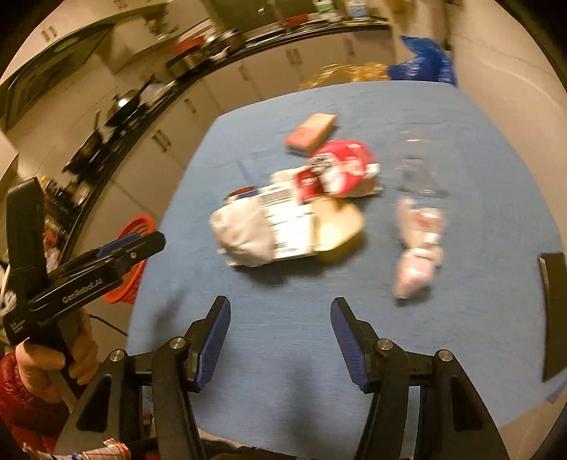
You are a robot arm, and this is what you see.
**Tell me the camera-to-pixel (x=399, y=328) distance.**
171 mm

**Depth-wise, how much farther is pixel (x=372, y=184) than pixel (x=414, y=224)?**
57 mm

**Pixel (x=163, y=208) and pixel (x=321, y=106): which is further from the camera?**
pixel (x=163, y=208)

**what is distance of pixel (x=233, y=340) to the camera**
222 mm

